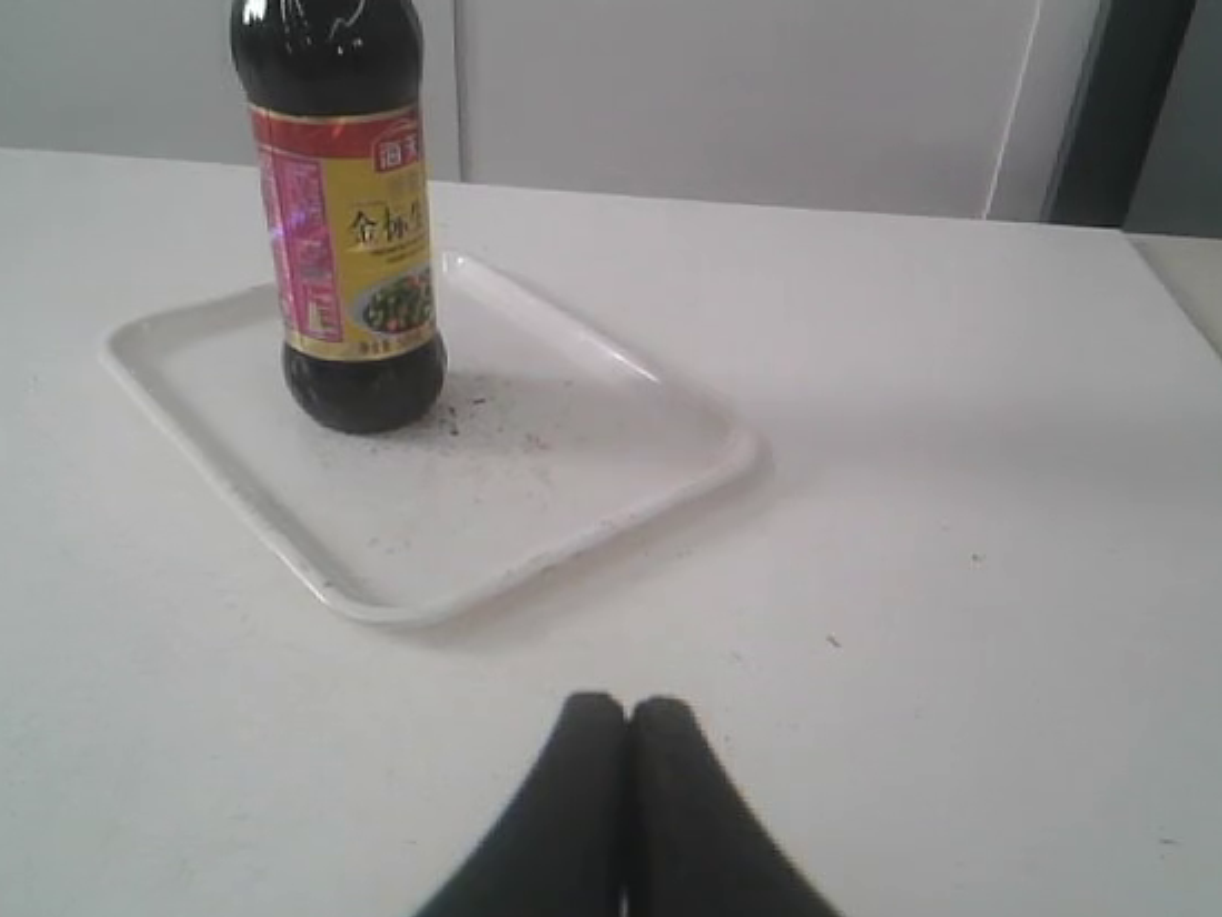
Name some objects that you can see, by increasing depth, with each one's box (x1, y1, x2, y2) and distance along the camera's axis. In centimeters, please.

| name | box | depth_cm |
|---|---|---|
| dark soy sauce bottle | [231, 0, 445, 434] | 37.1 |
| white plastic tray | [105, 254, 759, 625] | 45.9 |

